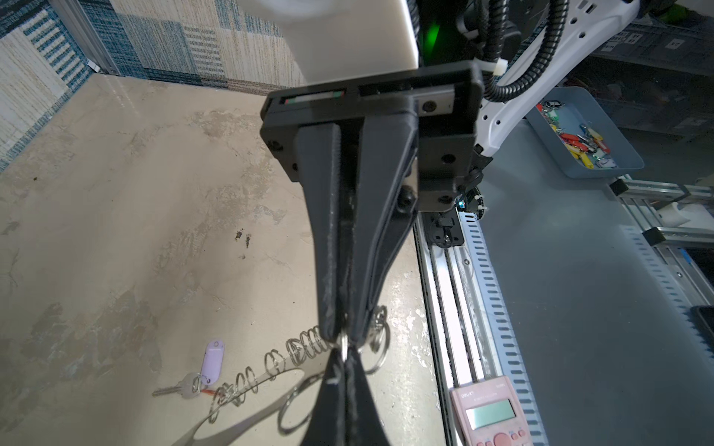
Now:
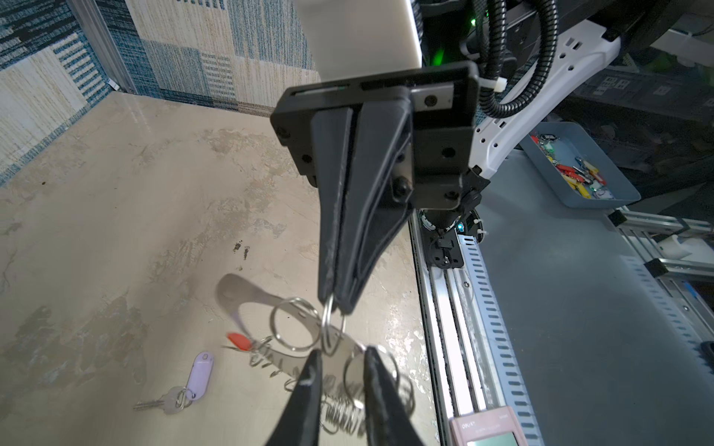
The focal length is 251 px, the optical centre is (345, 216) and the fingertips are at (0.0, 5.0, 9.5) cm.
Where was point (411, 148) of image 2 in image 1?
[417, 161]
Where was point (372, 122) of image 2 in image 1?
[376, 143]
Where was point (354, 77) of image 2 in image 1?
[342, 80]
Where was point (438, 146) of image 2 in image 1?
[439, 152]
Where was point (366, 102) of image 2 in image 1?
[368, 116]
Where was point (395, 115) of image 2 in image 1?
[401, 133]
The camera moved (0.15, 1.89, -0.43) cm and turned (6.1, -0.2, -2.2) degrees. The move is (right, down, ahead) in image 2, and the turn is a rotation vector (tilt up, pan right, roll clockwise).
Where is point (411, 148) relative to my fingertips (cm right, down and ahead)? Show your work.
Match in image 1: (417, 161)
Lens distortion: small
With the camera's turn undone = (417, 161) rotated by (-6.1, 0.2, 2.2) degrees = (418, 191)
Disparity in y = 191 - 148 = 43 px
Pixels from centre = 191 - 216 = -25 px
Depth = (focal length · move down - pixels from centre · move ahead) / disparity = (251 · 1.89 - (-25) · (-0.43)) / 43 = (474.39 - 10.75) / 43 = 463.64 / 43 = 10.8 cm
Right of the camera ≈ 2.9 cm
Down from the camera ≈ -2.7 cm
Offset = (right, down, depth) - fingertips = (2.9, -2.7, 10.8) - (0.0, 5.0, 9.5) = (2.9, -7.7, 1.3) cm
If I closed now, would that point be between the fingertips? no
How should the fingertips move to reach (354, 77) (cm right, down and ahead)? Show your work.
Match in image 1: (342, 80)
Lens distortion: small
With the camera's turn undone = (342, 80) rotated by (-6.1, 0.2, 2.2) degrees = (347, 113)
Disparity in y = 113 - 77 = 36 px
Pixels from centre = 113 - 216 = -103 px
Depth = (focal length · move down - pixels from centre · move ahead) / disparity = (251 · 1.89 - (-103) · (-0.43)) / 36 = (474.39 - 44.29) / 36 = 430.1 / 36 = 11.9 cm
Right of the camera ≈ 0.4 cm
Down from the camera ≈ -6.2 cm
Offset = (right, down, depth) - fingertips = (0.4, -6.2, 11.9) - (0.0, 5.0, 9.5) = (0.4, -11.2, 2.4) cm
If I closed now, would that point be between the fingertips? no
